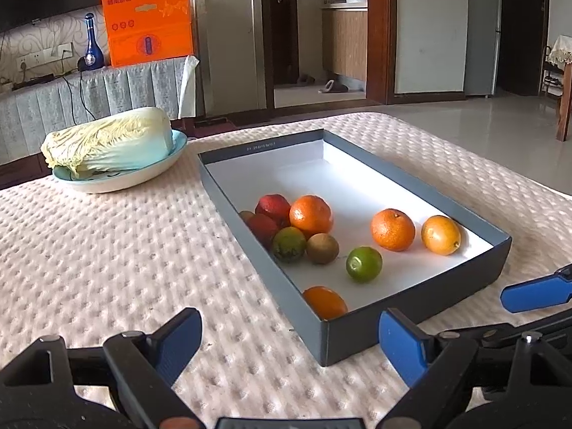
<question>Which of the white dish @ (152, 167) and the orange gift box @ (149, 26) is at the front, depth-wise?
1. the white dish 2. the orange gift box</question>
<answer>1</answer>
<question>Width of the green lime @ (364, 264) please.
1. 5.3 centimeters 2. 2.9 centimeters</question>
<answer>2</answer>
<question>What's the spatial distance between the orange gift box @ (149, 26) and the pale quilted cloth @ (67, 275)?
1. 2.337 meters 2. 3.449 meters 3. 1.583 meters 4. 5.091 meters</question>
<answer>3</answer>
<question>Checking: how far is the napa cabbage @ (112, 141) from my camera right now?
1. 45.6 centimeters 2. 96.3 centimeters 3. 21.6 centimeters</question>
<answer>1</answer>
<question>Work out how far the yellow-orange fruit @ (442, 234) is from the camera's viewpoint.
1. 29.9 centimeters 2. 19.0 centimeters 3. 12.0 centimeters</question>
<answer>1</answer>
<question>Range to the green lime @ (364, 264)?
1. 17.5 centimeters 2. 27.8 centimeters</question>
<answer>2</answer>
